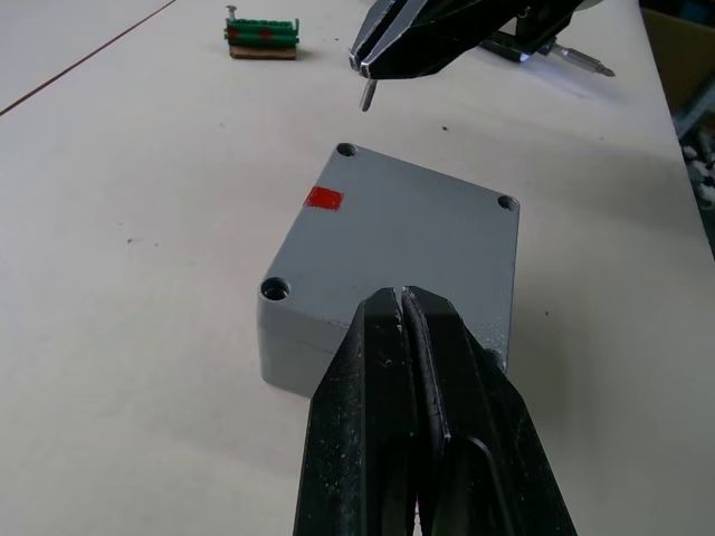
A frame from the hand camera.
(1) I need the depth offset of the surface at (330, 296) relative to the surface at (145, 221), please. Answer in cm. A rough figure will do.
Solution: -7 cm
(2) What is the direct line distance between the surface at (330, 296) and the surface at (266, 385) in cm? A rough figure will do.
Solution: 6 cm
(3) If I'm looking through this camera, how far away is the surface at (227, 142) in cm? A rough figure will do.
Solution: 23 cm
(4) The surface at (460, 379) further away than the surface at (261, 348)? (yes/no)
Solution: no
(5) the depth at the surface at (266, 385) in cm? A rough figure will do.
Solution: 16 cm
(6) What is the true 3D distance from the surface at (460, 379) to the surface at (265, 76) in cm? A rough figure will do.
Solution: 26 cm
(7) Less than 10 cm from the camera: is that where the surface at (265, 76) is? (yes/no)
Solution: no
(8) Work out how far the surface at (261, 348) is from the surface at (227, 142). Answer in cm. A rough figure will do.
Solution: 14 cm
